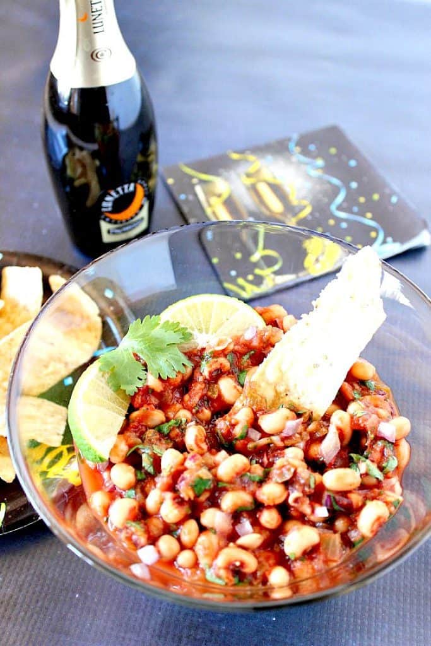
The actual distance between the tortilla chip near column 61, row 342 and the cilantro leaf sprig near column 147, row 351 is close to 0.047 m.
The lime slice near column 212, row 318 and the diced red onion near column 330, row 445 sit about 0.081 m from each other.
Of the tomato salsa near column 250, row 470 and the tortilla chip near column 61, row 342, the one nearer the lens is the tomato salsa.
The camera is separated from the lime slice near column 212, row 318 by 0.417 m.
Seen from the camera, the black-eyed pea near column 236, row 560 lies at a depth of 0.342 m.
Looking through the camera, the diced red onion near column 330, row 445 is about 0.365 m away.
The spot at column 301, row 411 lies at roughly 0.380 m from the camera.
